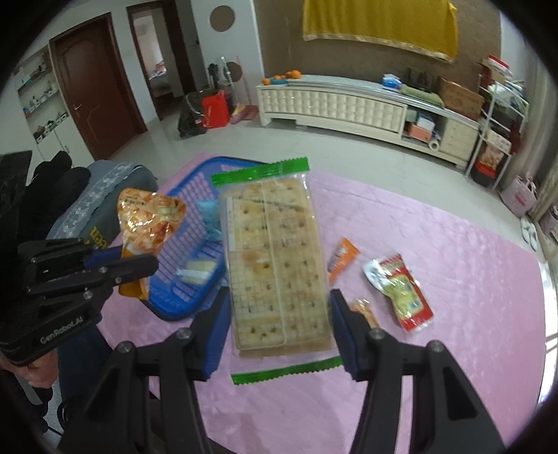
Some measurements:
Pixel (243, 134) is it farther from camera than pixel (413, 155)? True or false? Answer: True.
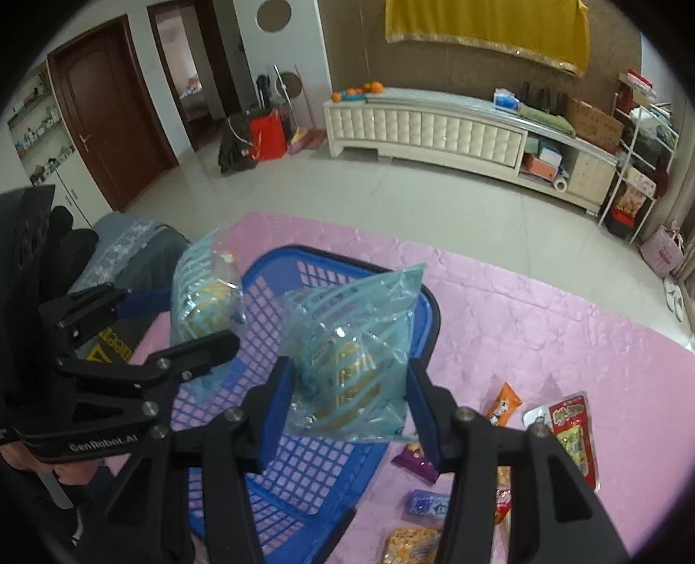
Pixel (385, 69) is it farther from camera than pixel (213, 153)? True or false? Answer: False.
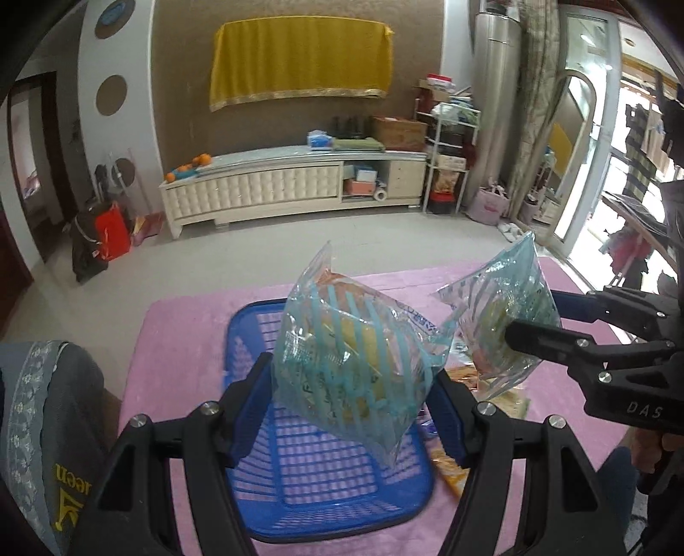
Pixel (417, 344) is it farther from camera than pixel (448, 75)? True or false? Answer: False.
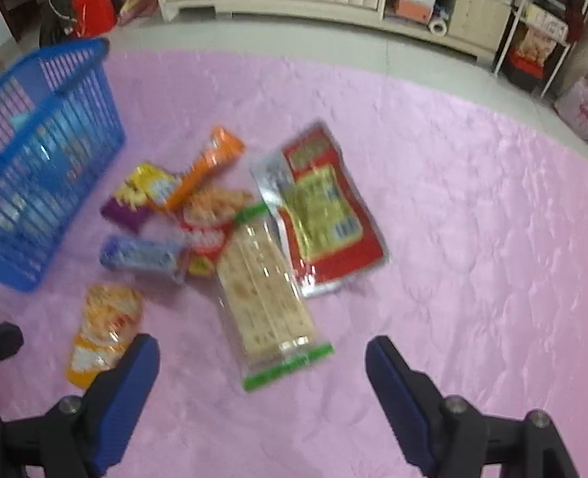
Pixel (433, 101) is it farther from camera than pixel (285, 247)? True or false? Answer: True.
